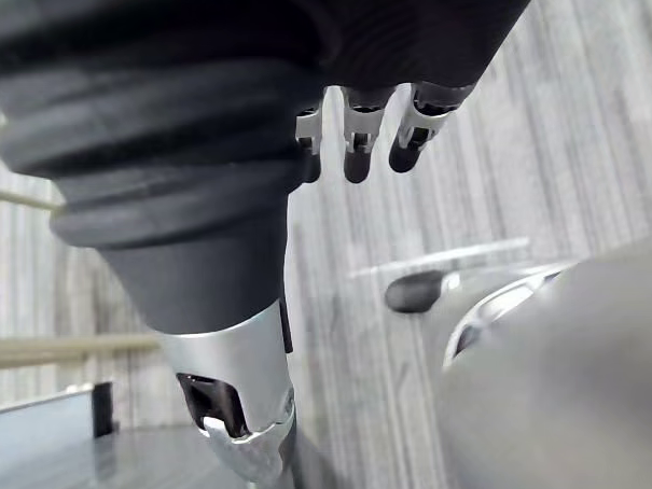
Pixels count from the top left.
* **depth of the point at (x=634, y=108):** 0.528 metres
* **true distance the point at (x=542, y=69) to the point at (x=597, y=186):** 0.222 metres
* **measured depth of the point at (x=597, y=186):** 0.530 metres
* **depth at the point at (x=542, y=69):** 0.585 metres
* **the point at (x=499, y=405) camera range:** 0.183 metres
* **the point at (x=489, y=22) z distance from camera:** 0.069 metres
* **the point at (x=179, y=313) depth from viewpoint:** 0.064 metres
